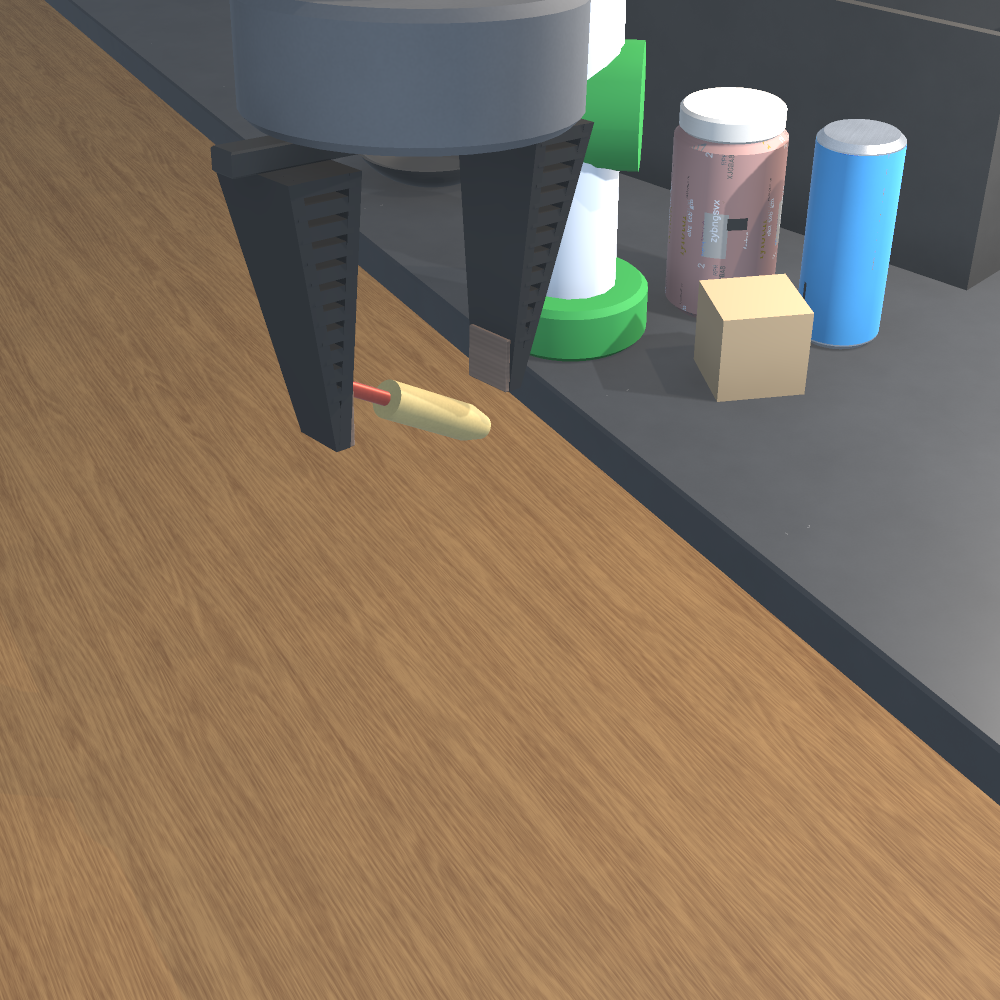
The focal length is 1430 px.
Question: Which of these two is further from the camera: the cube at (x=752, y=337), the plug at (x=424, y=410)?
Answer: the cube

Question: Compare the depth of the spot at pixel (x=24, y=293) and the jar at (x=725, y=189). Which is farther?
Answer: the spot at pixel (x=24, y=293)

Question: I'm trying to figure out if the spot at pixel (x=553, y=23) or the spot at pixel (x=879, y=241) is closer to the camera. Which?
Answer: the spot at pixel (x=553, y=23)

Question: What's the camera depth reading for the can at (x=850, y=229) in cm?
Answer: roughly 85.9 centimeters

Question: Quick one: how much further out is the spot at pixel (x=463, y=512) than the spot at pixel (x=342, y=983) in cm?
Answer: roughly 59.6 centimeters

Question: Depth to the spot at pixel (x=678, y=91), please. (Unit: cm)
Answer: roughly 108.3 centimeters

